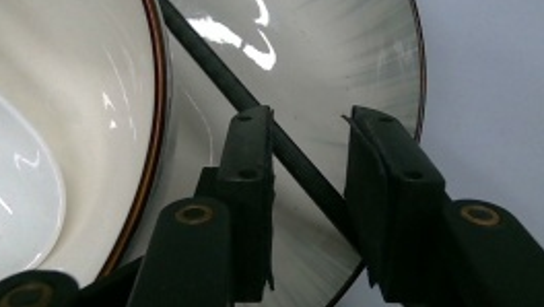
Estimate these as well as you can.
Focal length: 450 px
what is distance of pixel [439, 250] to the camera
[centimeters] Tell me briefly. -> 7.1 centimeters or so.
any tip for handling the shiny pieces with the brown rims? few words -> Grip the rim gently, avoid knocks
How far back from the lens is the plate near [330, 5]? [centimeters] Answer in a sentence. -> It's roughly 13.5 centimeters from the lens.
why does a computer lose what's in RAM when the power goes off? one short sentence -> RAM is volatile, so it needs constant power to hold its data.
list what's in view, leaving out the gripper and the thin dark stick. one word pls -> Dishes
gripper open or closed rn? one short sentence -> The gripper is open, with a clear gap between its fingers.
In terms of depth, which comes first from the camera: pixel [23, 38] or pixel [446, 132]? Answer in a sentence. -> Pixel [23, 38] is nearer the lens.
